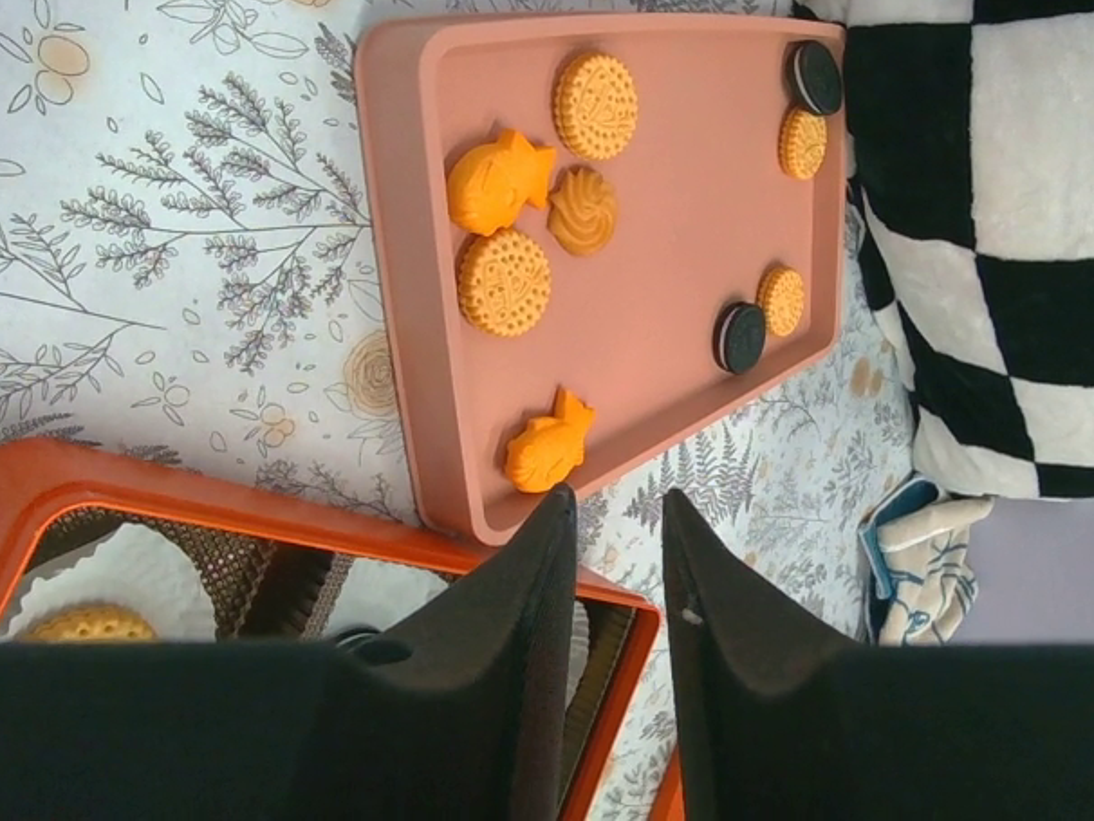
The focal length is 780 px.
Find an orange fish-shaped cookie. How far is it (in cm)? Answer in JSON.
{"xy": [497, 179], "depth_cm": 32.2}
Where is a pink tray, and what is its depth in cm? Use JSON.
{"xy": [721, 217], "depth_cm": 47.2}
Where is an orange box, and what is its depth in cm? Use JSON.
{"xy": [46, 479], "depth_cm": 21.8}
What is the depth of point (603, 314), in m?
0.415
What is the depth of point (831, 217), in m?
0.547
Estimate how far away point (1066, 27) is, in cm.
41.9
